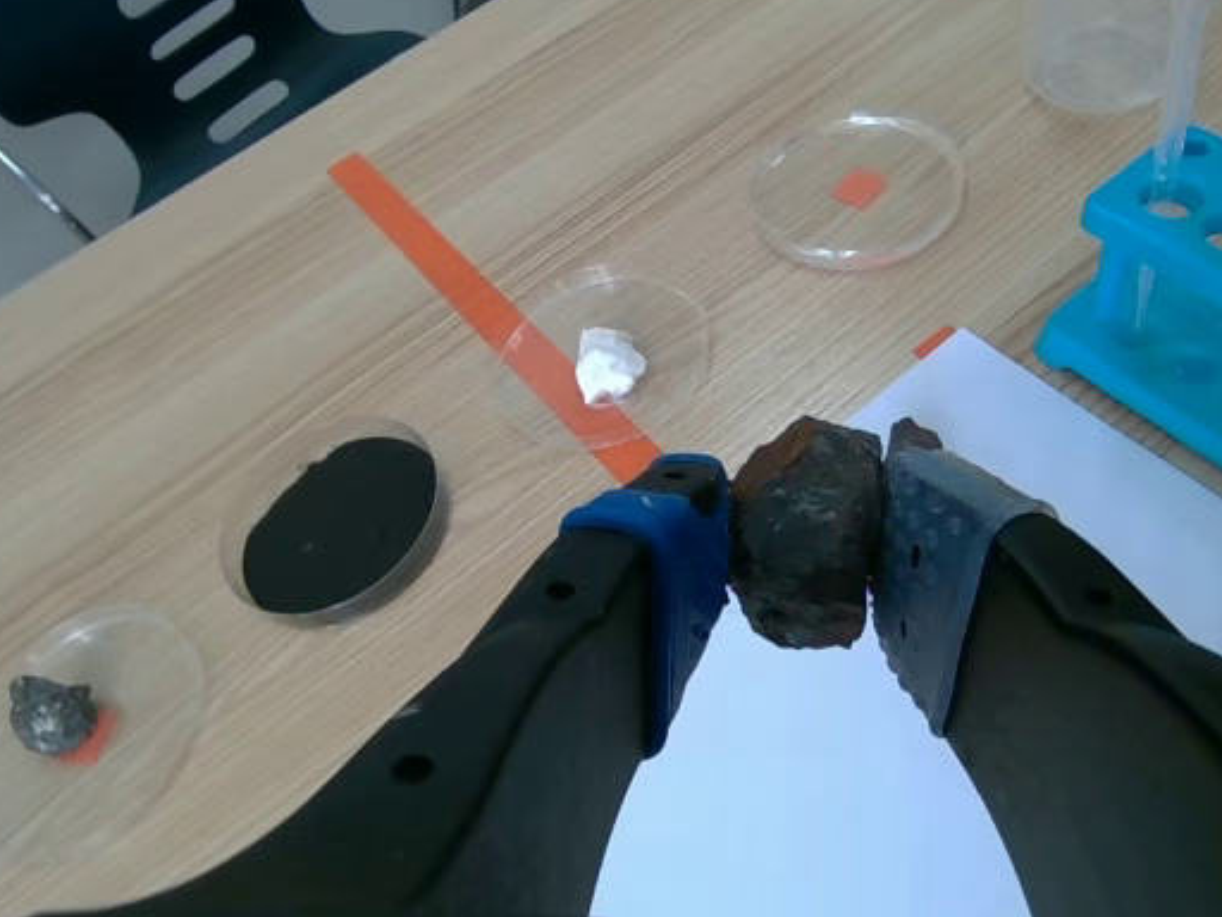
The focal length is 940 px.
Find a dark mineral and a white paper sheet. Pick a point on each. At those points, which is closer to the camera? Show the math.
Dark mineral: pixel (807, 497), depth ≈ 13.5 cm
White paper sheet: pixel (807, 863), depth ≈ 26.7 cm
Compare the depths: 13.5 < 26.7
Closer to the camera: dark mineral
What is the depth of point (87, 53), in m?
0.925
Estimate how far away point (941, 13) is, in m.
0.472
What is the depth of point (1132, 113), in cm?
40.7
